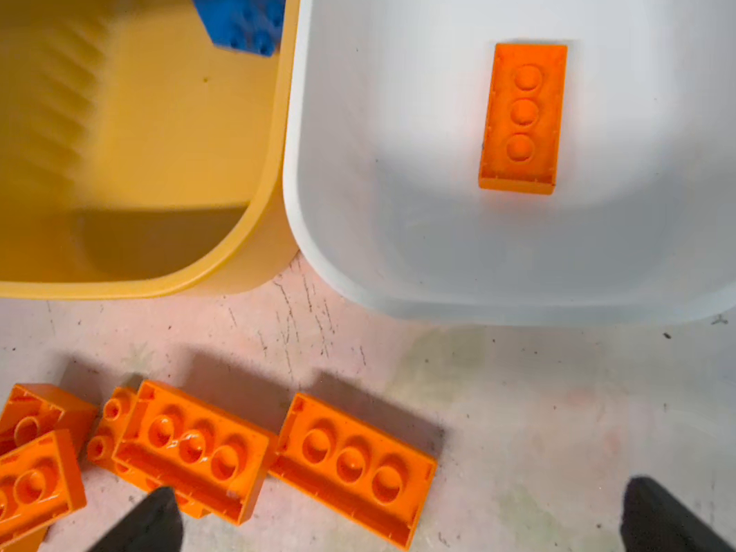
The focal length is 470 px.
Quick check: is the orange lego near (521, 143) less than 0.02 m wide?
A) Yes
B) No
Answer: B
Looking at the picture, would you say the yellow tub near (102, 183) is left or right of the orange lego near (521, 143)?
A) right
B) left
Answer: B
